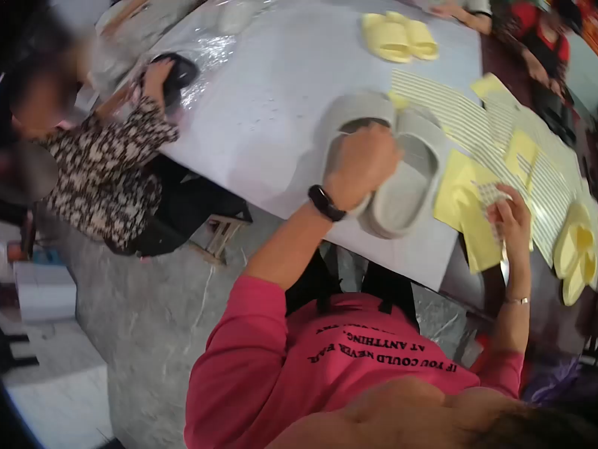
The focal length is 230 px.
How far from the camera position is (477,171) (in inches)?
13.30

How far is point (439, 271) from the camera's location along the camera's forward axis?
32.4cm

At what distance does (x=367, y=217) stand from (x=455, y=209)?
0.165 m

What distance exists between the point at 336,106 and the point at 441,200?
0.256m

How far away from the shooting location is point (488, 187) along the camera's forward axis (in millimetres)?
331

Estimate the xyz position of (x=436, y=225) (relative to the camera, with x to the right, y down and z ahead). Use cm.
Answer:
(22.5, 0.0, 33.1)

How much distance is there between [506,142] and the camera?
34.4cm

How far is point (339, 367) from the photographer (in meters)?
0.206

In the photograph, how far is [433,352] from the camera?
0.761 feet

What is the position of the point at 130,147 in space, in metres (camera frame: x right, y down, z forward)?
(-0.323, -0.144, 0.330)

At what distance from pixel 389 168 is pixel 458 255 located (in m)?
0.198

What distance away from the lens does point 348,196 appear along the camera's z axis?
0.284 meters

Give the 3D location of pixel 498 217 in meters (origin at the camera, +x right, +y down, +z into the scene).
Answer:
(0.335, -0.013, 0.279)

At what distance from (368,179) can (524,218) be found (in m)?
0.276

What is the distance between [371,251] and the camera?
345 millimetres

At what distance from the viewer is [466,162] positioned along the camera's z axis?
344mm

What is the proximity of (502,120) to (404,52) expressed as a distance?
0.298 metres
